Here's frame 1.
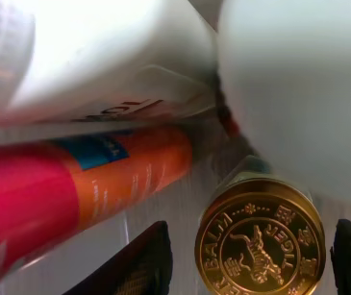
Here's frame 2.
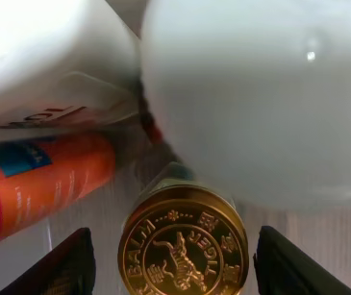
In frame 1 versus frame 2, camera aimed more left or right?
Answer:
left
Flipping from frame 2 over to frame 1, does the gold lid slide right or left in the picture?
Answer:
right
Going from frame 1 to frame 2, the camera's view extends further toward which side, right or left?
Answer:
right
